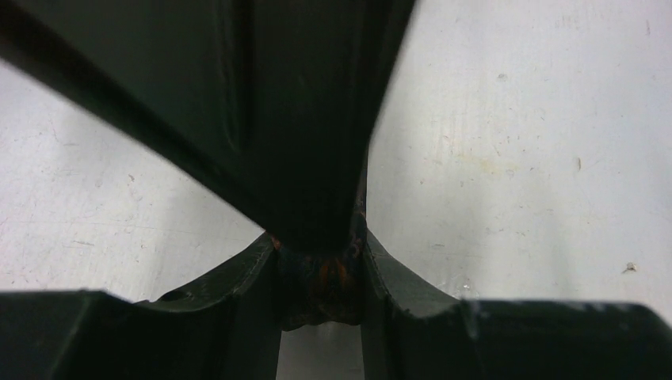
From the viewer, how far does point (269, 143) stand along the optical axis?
0.194 feet

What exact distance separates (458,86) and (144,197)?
0.537ft

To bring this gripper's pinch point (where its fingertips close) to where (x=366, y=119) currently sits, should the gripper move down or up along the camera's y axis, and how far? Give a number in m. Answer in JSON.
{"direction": "up", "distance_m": 0.030}

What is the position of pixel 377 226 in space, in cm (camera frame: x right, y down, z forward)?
(1.9, 1.5, 15.4)

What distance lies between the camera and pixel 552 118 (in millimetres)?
168

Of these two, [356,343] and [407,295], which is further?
[356,343]

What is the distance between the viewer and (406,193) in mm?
158

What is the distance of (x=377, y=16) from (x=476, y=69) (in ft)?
0.495

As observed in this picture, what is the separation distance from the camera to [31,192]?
0.536 ft

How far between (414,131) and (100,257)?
0.514ft

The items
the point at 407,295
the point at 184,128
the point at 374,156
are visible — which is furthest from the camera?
the point at 374,156

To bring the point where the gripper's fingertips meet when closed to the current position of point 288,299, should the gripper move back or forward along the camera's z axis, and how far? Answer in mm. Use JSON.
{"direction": "back", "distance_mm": 35}

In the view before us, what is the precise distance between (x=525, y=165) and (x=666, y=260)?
2.71 inches

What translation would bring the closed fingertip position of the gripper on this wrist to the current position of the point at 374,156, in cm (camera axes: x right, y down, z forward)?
(2.4, -3.5, 1.5)

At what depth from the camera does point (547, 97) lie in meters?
0.172

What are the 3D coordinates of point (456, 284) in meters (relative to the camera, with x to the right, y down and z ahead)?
(0.052, 0.038, 0.145)

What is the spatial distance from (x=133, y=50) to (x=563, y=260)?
16.8 centimetres

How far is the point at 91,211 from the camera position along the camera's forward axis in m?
0.159

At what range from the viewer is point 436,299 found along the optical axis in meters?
0.072

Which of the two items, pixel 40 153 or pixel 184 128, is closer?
pixel 184 128

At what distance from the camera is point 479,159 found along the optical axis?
16.2 centimetres

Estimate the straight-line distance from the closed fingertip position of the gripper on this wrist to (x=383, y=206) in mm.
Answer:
31

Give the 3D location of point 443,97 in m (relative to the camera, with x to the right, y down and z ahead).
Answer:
(0.055, -0.049, 0.173)

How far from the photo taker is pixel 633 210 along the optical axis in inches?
6.00

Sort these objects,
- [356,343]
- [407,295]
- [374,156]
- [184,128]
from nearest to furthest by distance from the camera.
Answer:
1. [184,128]
2. [407,295]
3. [356,343]
4. [374,156]

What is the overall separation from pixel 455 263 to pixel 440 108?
0.252 feet

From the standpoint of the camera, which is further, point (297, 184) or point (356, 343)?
point (356, 343)
